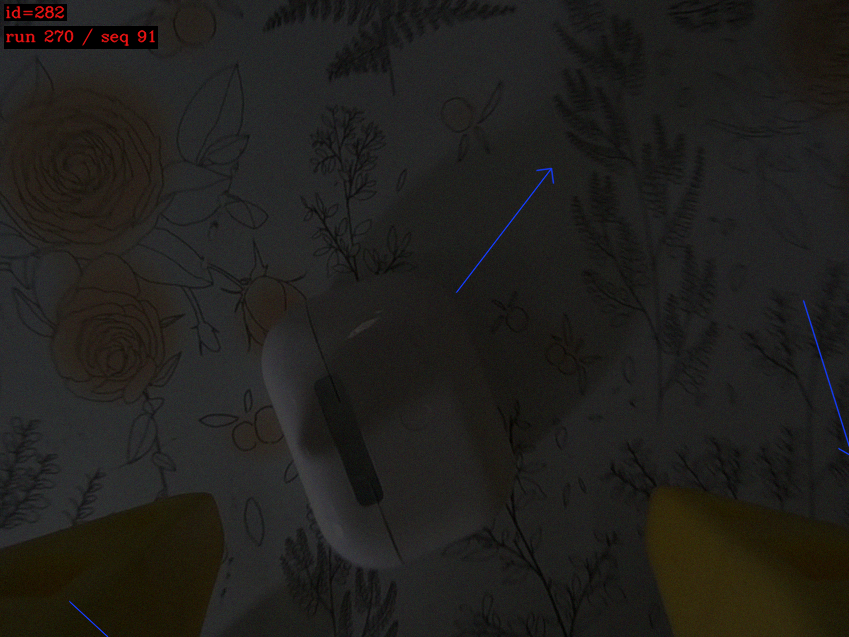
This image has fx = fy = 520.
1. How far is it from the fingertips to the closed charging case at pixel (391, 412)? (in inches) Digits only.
0.9
